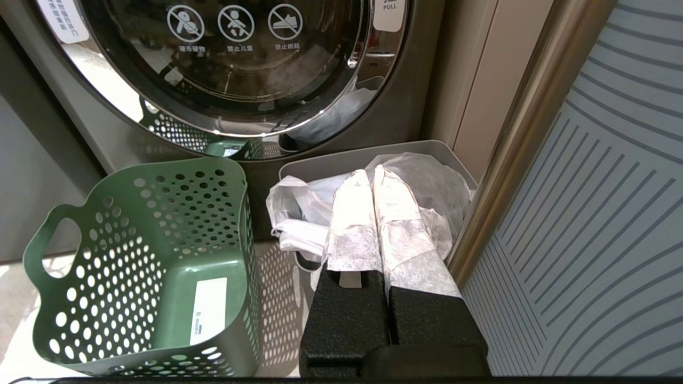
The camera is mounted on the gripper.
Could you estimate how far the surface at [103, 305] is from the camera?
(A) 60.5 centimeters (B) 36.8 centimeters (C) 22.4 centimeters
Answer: (A)
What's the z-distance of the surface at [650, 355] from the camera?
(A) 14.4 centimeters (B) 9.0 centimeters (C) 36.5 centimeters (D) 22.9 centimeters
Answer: (D)
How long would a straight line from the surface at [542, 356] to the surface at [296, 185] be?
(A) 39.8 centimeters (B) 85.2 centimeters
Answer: (A)
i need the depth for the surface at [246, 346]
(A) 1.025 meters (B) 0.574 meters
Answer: (B)
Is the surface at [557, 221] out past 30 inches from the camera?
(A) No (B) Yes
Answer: (A)
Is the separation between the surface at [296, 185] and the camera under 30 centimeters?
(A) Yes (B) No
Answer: (B)
